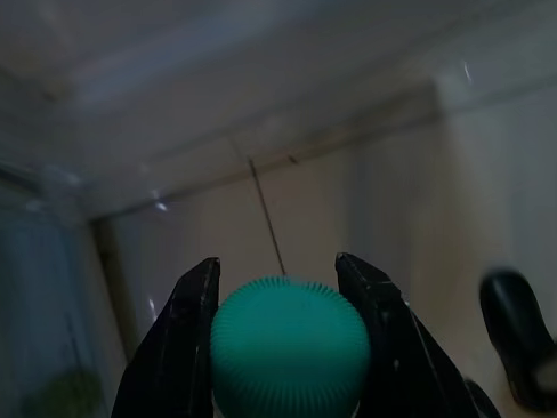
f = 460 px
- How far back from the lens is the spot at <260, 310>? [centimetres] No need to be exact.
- about 8 cm
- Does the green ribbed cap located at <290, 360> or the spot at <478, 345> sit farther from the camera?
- the spot at <478, 345>
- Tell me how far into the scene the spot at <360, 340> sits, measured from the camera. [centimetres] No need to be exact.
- about 8 cm
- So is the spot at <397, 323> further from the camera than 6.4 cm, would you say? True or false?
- true
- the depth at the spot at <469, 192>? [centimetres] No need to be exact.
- about 68 cm
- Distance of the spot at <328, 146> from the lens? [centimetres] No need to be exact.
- about 69 cm
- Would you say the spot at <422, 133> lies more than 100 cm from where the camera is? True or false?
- false
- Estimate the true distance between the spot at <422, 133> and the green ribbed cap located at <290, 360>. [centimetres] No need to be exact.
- about 66 cm
